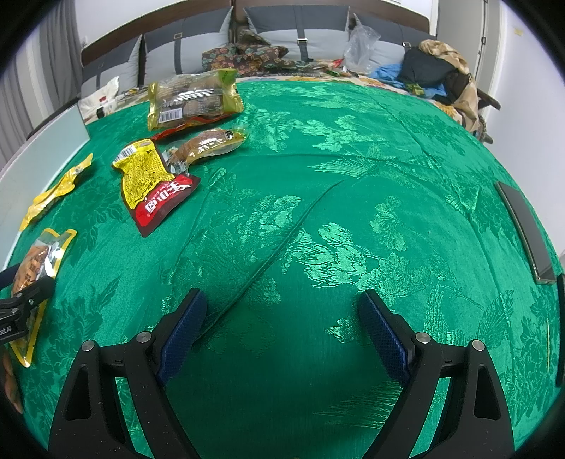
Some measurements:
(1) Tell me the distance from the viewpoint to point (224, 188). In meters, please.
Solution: 0.177 m.
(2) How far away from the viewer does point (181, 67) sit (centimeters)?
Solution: 84.9 cm.
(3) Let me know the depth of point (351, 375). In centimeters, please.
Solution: 9.1 cm.
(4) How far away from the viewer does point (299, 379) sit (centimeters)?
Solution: 9.2 cm.
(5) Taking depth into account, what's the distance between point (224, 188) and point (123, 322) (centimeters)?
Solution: 13.1 cm.
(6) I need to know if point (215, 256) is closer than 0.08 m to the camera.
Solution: Nope.
